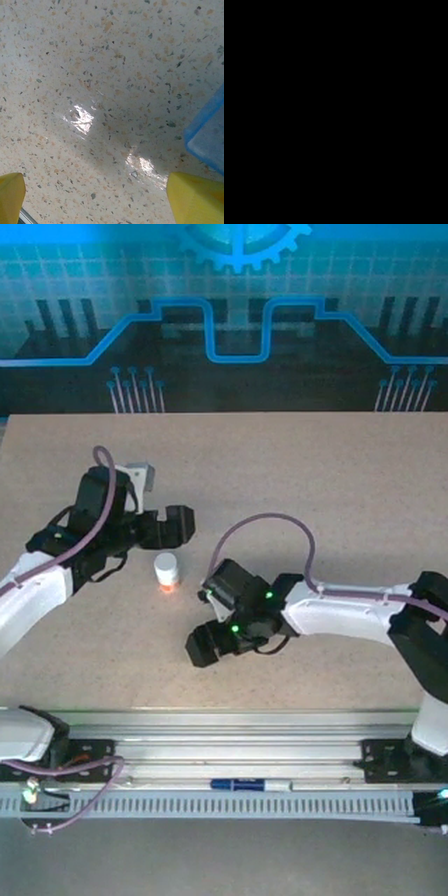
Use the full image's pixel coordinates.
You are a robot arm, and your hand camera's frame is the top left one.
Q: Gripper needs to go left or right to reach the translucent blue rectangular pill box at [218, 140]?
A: right
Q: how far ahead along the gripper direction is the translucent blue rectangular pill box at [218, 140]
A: 0.2 in
